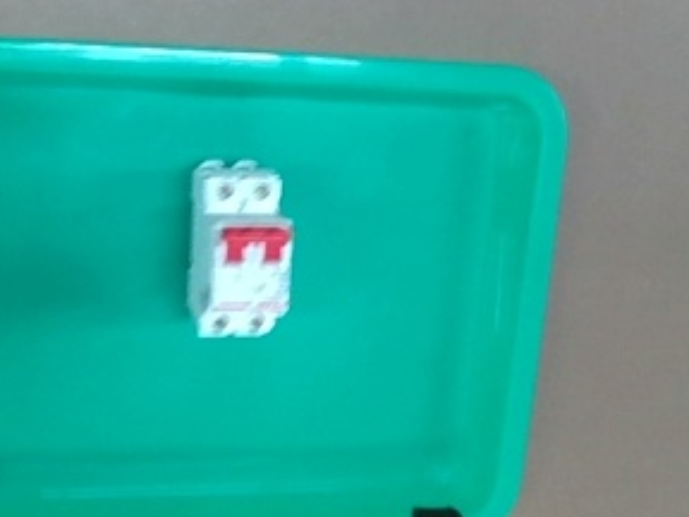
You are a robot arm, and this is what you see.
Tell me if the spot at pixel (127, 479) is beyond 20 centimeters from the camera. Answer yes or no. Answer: Yes.
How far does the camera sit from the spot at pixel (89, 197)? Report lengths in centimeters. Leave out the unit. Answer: 44.6
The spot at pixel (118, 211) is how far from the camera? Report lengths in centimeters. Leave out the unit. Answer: 45.2
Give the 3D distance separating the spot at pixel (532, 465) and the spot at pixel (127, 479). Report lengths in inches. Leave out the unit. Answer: 9.2
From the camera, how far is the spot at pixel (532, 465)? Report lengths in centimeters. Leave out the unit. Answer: 56.6
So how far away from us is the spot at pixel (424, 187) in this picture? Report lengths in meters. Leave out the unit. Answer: 0.501
